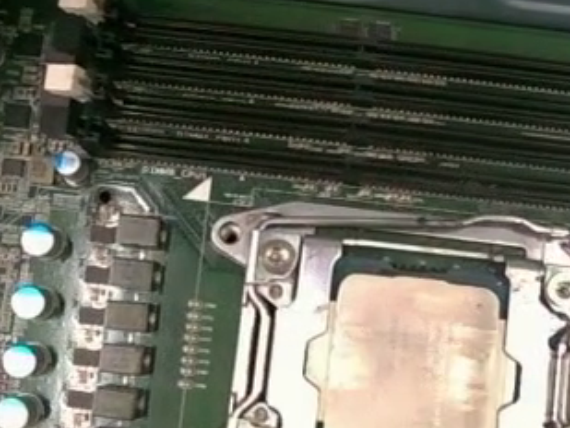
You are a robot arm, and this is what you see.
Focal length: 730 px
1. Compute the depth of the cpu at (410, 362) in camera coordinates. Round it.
17 cm
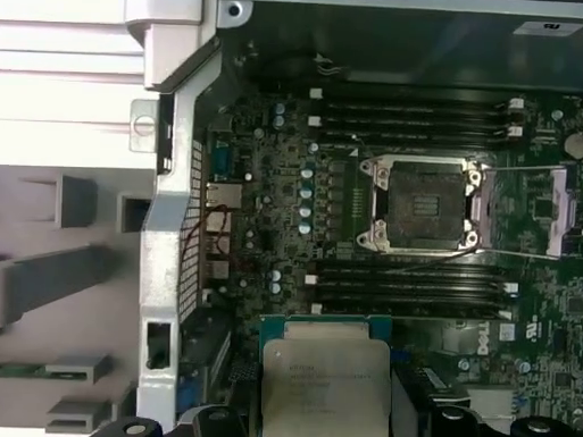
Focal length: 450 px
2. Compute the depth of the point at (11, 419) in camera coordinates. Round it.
36 cm
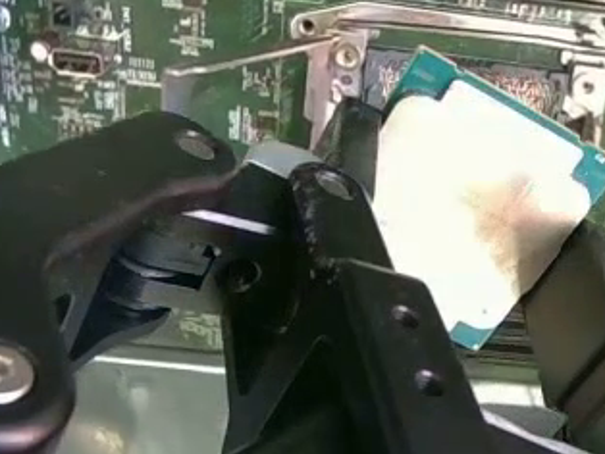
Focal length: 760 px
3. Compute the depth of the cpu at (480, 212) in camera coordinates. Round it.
14 cm
